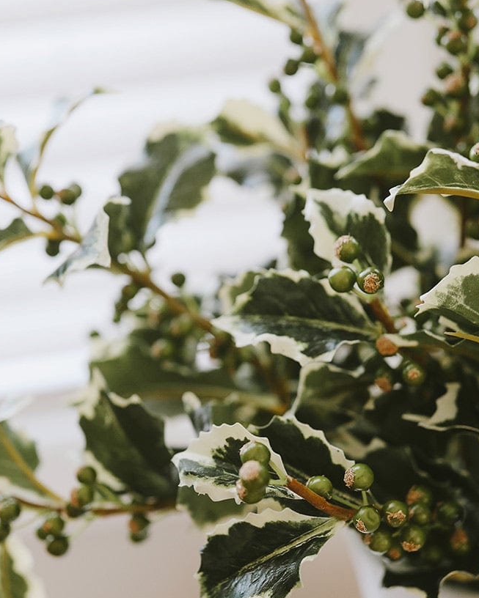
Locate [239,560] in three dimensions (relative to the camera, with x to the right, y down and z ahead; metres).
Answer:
(0.00, 0.10, 0.34)

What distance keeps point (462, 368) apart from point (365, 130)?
156mm

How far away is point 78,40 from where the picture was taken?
2.67ft

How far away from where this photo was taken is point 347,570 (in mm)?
907

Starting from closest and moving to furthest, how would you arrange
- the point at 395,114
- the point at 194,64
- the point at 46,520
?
the point at 46,520
the point at 395,114
the point at 194,64

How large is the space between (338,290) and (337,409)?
0.13m

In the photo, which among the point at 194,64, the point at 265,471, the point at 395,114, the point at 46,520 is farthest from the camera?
the point at 194,64

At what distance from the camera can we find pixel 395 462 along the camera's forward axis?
1.34 feet

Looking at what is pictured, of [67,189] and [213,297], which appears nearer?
[67,189]

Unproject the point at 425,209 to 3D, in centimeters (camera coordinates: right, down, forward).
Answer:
(19, -9, 88)

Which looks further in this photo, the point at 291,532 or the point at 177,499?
the point at 177,499

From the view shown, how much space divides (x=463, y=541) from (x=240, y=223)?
0.55 m

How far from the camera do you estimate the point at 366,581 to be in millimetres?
491

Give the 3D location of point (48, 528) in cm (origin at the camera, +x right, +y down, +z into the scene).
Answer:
(-9, 11, 42)

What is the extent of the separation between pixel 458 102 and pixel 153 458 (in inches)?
9.5

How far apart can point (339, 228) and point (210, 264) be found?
548 mm

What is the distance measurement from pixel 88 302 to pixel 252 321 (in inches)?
21.7

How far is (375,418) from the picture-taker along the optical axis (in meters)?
0.43

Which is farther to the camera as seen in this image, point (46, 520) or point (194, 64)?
point (194, 64)

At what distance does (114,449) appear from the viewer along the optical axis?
17.5 inches

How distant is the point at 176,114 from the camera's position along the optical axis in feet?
2.78

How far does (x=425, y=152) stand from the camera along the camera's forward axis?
43 cm

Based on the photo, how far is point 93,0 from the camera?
0.80 meters
